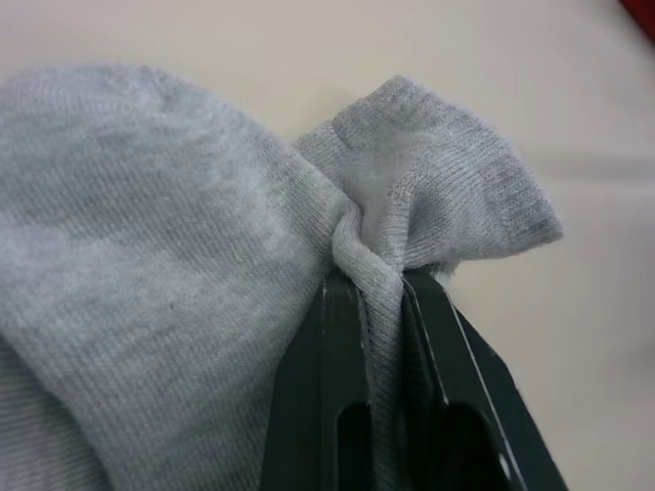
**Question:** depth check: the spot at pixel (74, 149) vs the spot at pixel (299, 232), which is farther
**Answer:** I'd go with the spot at pixel (299, 232).

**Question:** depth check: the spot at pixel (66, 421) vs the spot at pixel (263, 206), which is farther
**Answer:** I'd go with the spot at pixel (263, 206).

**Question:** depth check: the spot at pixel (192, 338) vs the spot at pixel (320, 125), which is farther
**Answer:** I'd go with the spot at pixel (320, 125).

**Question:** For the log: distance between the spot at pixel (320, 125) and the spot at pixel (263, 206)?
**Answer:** 3.6cm

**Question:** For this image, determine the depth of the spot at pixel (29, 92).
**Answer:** It's roughly 6.8cm from the lens.

